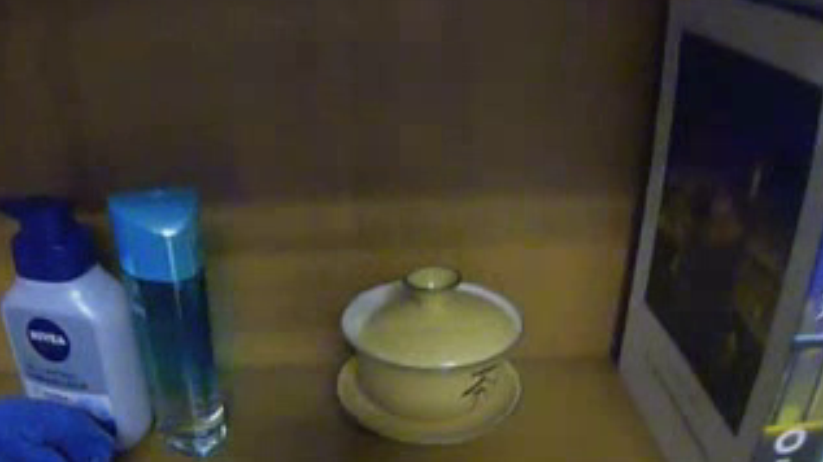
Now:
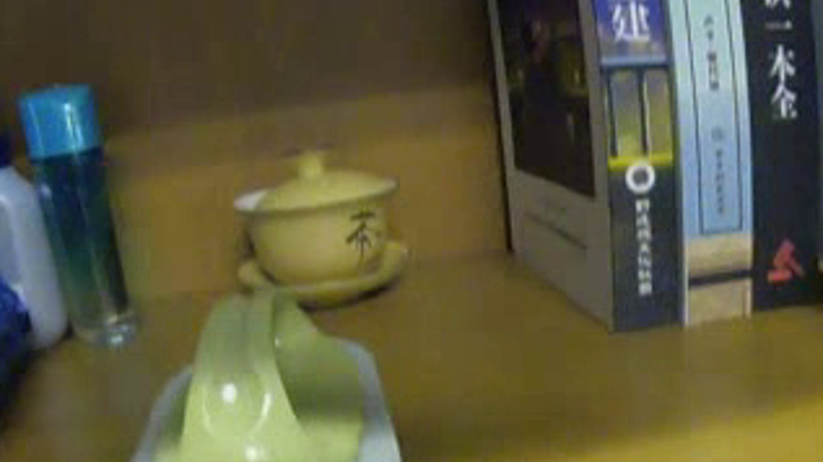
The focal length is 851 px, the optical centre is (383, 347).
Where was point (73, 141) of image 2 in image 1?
[173, 267]
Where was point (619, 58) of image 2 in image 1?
[816, 334]
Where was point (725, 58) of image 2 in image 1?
out of view
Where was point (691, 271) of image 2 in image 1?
out of view
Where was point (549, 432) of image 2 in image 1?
out of view
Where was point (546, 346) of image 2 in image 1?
out of view
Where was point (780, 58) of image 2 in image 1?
out of view
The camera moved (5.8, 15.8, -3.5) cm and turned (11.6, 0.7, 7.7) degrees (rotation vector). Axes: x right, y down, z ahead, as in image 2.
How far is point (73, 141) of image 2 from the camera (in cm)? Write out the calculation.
In image 1: (173, 267)
Lens distortion: too large to triangulate
Estimated depth ≈ 38.3 cm
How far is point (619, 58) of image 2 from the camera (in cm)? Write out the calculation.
In image 1: (816, 334)
Lens distortion: too large to triangulate
Estimated depth ≈ 30.8 cm
